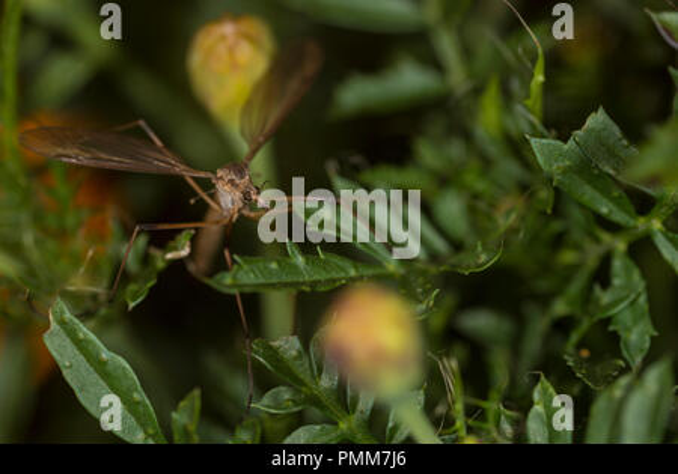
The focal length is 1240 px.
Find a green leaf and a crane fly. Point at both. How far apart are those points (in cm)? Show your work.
Green leaf: pixel (294, 273), depth ≈ 12.4 cm
Crane fly: pixel (167, 161), depth ≈ 14.4 cm
Gap across the image ≈ 2.0 cm
Depth gap = 14.4 - 12.4 = 2.0 cm
Straight-line distance = √(gap across the image² + depth gap²) = √(2.0² + 2.0²) = 2.8 cm
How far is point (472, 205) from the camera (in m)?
0.147
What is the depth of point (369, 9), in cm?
16.7
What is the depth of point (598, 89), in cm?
15.7
